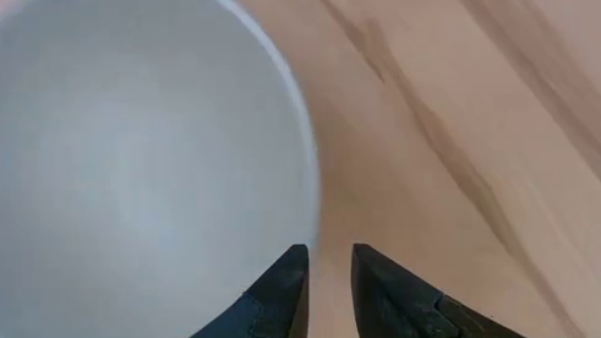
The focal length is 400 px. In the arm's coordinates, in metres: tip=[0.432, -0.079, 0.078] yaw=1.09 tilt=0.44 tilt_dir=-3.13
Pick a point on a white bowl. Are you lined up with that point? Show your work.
White bowl: pixel (121, 196)
Spot straight below the gripper: (357, 245)
Offset right in the image ≈ -0.108 m
Offset up in the image ≈ 0.024 m
Image right, in the arm's axes = (cos(yaw), sin(yaw)) = (cos(1.09), sin(1.09)) = (0.462, 0.887)
Image up, in the arm's axes = (-sin(yaw), cos(yaw)) = (-0.887, 0.462)
Move = offset right · image right + offset up · image up = -0.108 · (0.462, 0.887) + 0.024 · (-0.887, 0.462) = (-0.071, -0.085) m
New position = tip + move = (0.432, -0.079) + (-0.071, -0.085) = (0.361, -0.164) m
Distance to move = √((-0.071)² + (-0.085)²) = 0.111 m
Lined up (within 0.02 m)? 0.111 ≥ 0.02, so no
